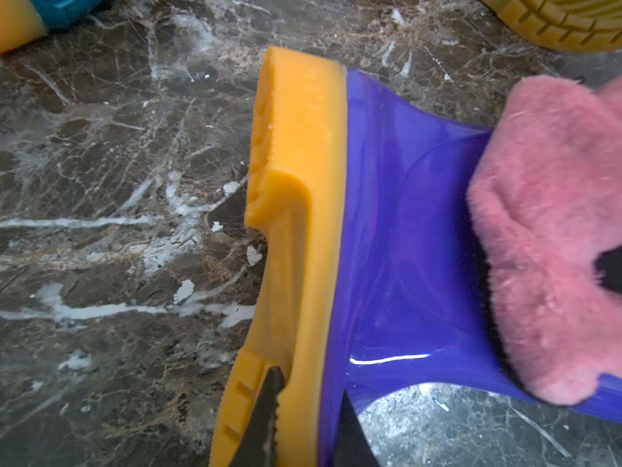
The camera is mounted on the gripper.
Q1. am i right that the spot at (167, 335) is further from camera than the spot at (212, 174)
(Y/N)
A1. N

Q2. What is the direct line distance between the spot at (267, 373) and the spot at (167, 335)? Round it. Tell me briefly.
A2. About 3 inches.

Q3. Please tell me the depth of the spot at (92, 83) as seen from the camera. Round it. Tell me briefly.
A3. Its depth is about 6 inches.

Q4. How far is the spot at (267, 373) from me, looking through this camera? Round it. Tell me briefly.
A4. About 3 inches.

